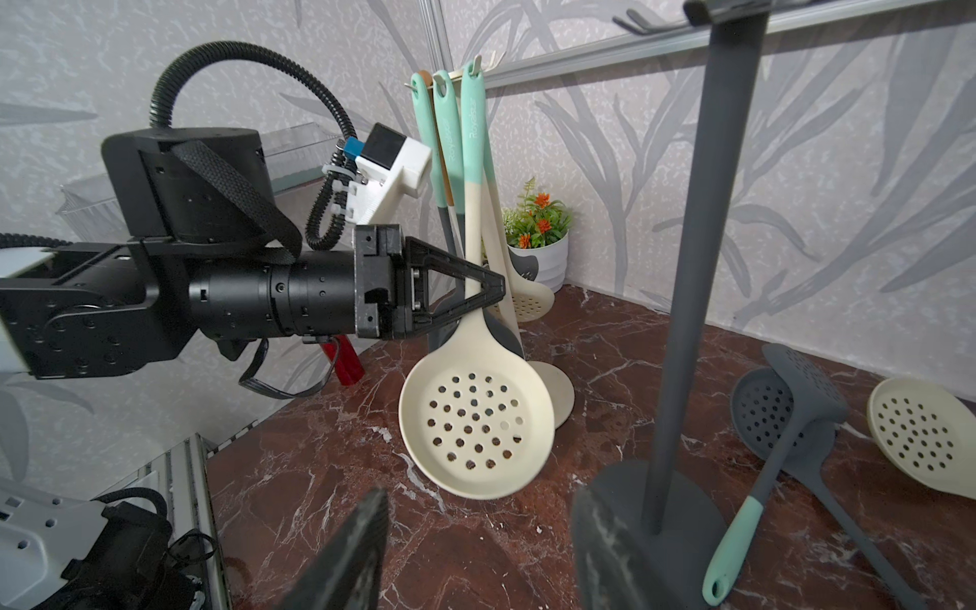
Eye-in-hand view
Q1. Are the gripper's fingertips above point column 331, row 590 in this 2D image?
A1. Yes.

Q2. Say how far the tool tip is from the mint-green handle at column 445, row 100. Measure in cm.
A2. Around 29.1 centimeters.

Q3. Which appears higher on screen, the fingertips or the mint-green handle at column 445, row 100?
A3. The mint-green handle at column 445, row 100.

